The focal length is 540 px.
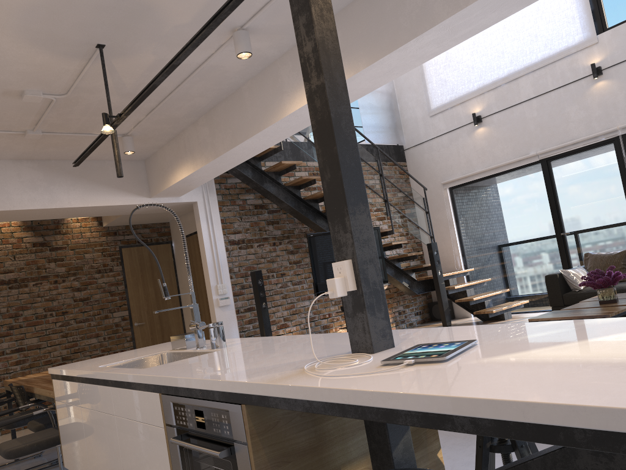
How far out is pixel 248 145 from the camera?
4739mm

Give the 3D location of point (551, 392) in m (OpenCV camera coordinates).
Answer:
(0.39, 0.24, 0.89)

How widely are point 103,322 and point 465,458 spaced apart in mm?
5651

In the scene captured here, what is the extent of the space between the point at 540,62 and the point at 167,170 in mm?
5020

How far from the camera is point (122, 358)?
3.15 m

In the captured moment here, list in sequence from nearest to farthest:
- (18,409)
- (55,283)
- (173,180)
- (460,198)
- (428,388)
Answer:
1. (428,388)
2. (18,409)
3. (173,180)
4. (55,283)
5. (460,198)

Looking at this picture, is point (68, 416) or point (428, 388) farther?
point (68, 416)

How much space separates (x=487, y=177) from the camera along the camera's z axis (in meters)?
7.98

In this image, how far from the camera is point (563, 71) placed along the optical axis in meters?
6.93

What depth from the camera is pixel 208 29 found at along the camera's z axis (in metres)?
2.36

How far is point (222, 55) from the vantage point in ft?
12.8

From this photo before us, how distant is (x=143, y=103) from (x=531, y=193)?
5355 millimetres

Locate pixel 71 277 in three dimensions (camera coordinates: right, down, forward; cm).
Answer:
(-321, 45, 722)

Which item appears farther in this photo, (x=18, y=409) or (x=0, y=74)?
(x=18, y=409)

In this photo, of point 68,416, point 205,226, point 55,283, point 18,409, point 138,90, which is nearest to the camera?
point 68,416

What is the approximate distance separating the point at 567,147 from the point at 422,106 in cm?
252

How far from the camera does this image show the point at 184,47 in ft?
8.31

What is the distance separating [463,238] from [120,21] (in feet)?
21.0

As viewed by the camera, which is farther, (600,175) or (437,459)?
(600,175)

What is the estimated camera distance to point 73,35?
10.8 feet

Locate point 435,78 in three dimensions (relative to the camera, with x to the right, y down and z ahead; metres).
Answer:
(1.91, -2.58, 8.46)

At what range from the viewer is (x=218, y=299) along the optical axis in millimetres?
6501

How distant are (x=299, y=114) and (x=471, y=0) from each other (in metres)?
1.63
